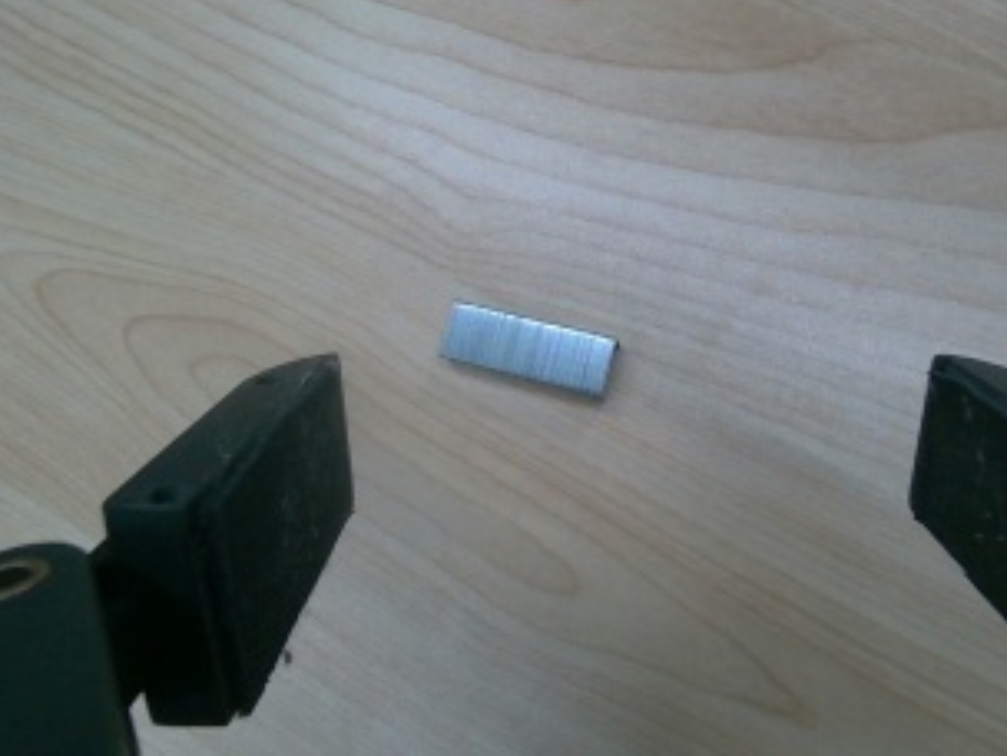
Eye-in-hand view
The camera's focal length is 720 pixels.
Prompt: From the image, estimate how long the strip really is.
a) 11 cm
b) 2 cm
c) 4 cm
d) 6 cm
Response: c

